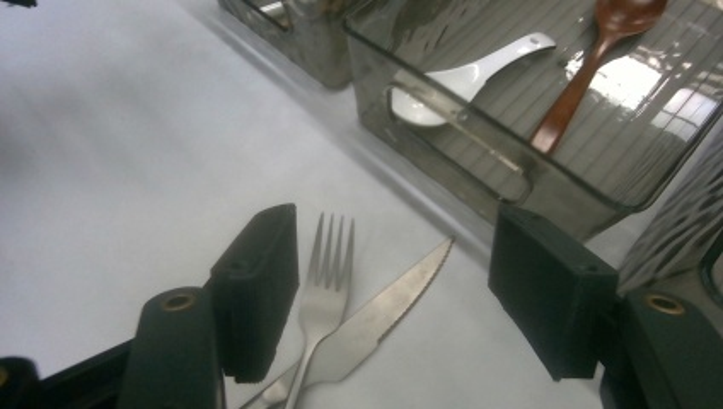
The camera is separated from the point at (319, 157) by 23.8 cm.
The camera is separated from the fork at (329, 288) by 20.0 cm.
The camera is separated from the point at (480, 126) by 15.6 cm.
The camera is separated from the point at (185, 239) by 21.9 cm.
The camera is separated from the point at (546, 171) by 14.4 cm.
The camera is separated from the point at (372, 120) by 22.8 cm.
